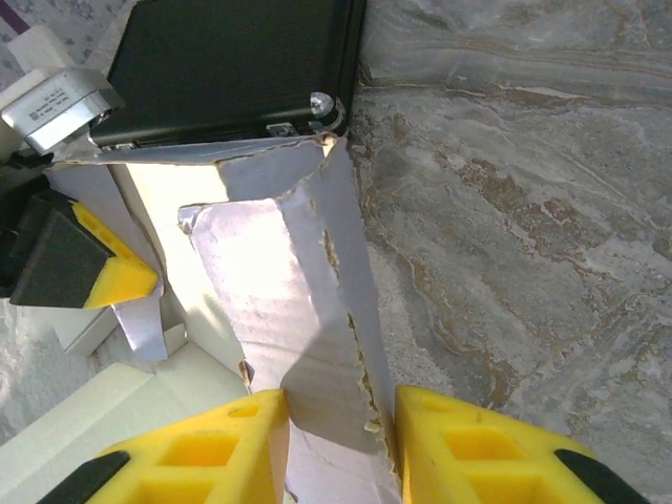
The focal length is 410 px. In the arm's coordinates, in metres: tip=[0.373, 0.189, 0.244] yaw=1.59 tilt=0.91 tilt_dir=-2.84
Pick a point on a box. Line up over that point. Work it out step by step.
Box: at (231, 63)
Where the gripper would land: (342, 407)
Error right in the picture ≈ -0.161 m
Error up in the picture ≈ 0.330 m
Picture right, in the arm's axes = (cos(yaw), sin(yaw)) = (cos(1.59), sin(1.59)) = (-0.019, 1.000)
Picture up, in the arm's axes = (-sin(yaw), cos(yaw)) = (-1.000, -0.019)
Move = error right * picture right + error up * picture up = -0.161 * (-0.019, 1.000) + 0.330 * (-1.000, -0.019) = (-0.327, -0.167) m
Goal = tip + move = (0.373, 0.189) + (-0.327, -0.167) = (0.046, 0.022) m
Distance to move = sqrt((-0.327)^2 + (-0.167)^2) = 0.367 m
Lined up before the move (within 0.02 m)? 0.367 >= 0.02, so no
